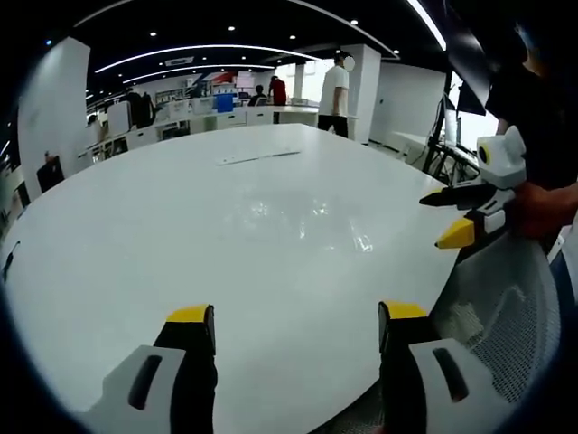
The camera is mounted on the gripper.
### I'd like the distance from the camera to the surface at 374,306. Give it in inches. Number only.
8.0

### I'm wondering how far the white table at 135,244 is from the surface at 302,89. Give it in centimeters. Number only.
682.9

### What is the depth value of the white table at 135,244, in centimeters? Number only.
23.8

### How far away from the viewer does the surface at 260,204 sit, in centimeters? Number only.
36.5

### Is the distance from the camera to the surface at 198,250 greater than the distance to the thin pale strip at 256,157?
no

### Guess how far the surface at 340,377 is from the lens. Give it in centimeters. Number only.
13.2

